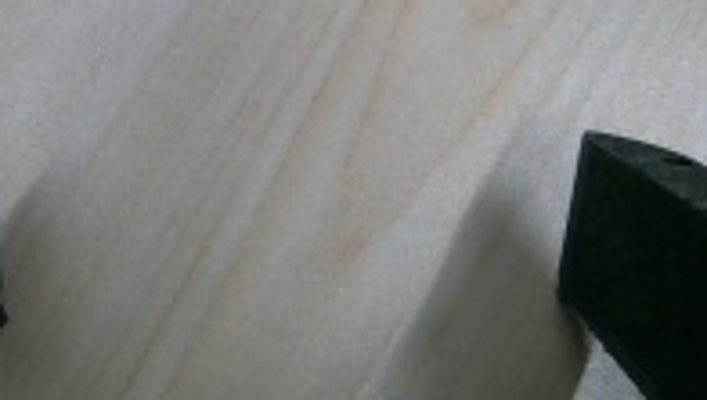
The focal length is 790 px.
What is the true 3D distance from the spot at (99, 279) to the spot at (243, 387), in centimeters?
2.4 cm.
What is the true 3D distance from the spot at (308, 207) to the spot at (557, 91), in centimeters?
4.1 cm.
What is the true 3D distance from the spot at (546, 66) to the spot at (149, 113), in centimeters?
5.9 cm.
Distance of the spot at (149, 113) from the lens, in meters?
0.109 m.
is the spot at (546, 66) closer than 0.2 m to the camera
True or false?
True.
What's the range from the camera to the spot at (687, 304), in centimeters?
7.9 cm.
